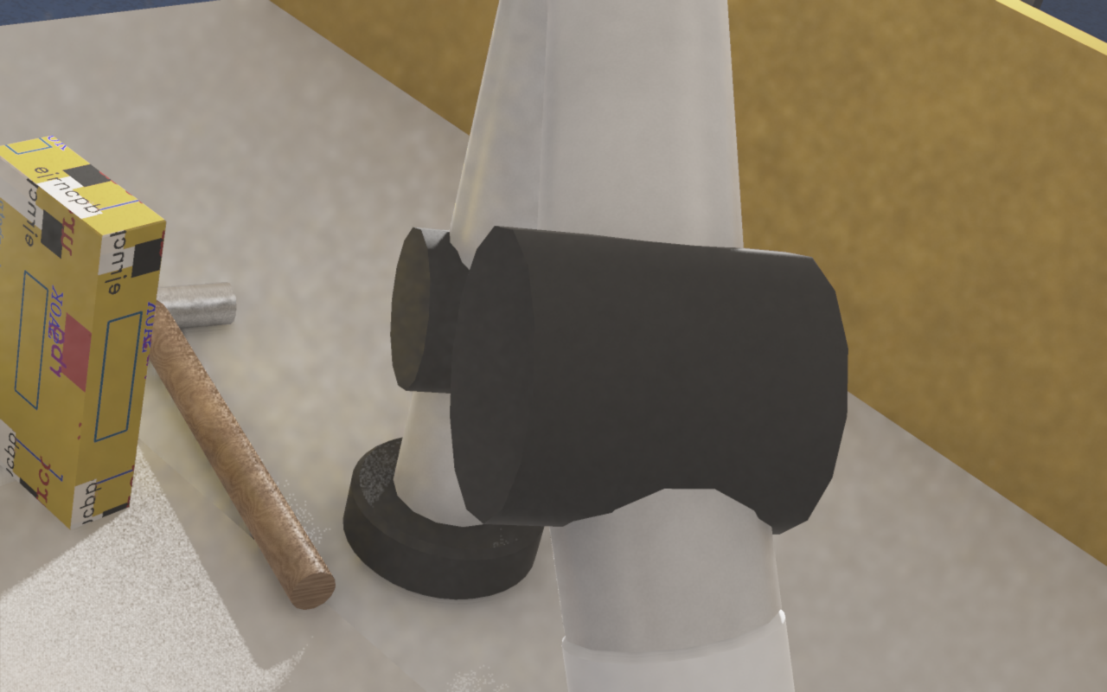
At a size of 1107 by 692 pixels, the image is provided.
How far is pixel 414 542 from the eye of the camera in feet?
3.006

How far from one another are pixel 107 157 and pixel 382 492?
445 mm

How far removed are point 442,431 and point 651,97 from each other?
39.5 centimetres

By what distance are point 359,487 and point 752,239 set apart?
42.1 cm

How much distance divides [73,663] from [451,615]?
0.650 feet

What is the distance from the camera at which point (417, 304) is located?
0.872 meters

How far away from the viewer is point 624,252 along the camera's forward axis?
0.480m

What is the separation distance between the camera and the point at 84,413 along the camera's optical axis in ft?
2.867

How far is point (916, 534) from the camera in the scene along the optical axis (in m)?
1.090

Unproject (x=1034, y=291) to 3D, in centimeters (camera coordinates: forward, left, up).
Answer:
(109.9, -30.3, 3.4)

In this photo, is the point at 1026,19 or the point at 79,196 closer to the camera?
the point at 79,196

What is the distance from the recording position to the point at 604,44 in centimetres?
56.1

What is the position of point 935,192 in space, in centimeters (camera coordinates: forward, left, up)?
(113.3, -24.8, 10.0)

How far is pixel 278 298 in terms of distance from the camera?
1.151 metres

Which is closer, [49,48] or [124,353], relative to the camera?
[124,353]

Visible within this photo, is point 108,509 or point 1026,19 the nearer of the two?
point 108,509

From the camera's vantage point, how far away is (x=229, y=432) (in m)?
0.972
